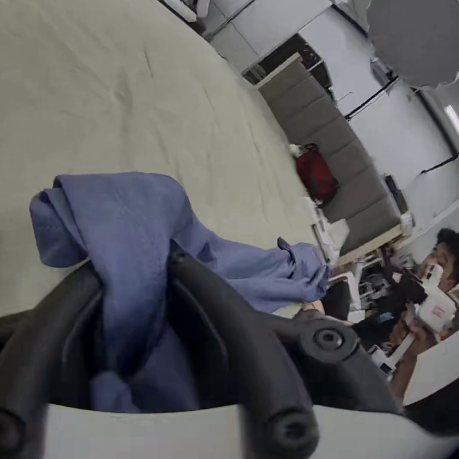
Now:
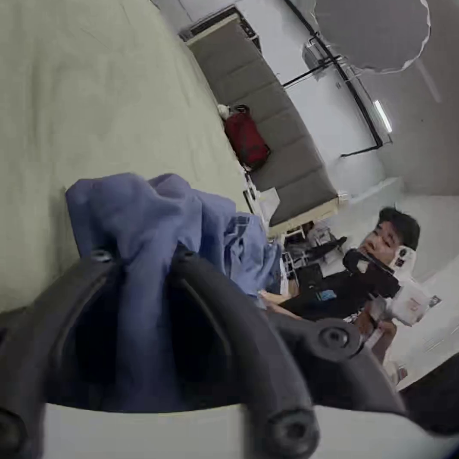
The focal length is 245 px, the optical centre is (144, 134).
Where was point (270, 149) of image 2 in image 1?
[338, 182]
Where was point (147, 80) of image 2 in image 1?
[225, 151]
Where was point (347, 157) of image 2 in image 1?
[427, 172]
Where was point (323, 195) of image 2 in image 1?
[389, 221]
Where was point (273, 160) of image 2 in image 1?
[342, 192]
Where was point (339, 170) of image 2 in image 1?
[419, 188]
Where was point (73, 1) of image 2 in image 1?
[173, 107]
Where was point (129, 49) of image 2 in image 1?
[211, 129]
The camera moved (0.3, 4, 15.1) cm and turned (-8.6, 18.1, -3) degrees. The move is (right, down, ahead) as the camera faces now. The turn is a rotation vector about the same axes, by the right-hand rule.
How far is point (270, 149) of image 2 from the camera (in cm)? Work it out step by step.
Match in image 1: (338, 182)
Lens distortion: too large to triangulate
Depth by eye ≈ 104.1 cm
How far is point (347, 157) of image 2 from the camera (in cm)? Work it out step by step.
Match in image 1: (427, 172)
Lens distortion: too large to triangulate
Depth by eye ≈ 476.5 cm
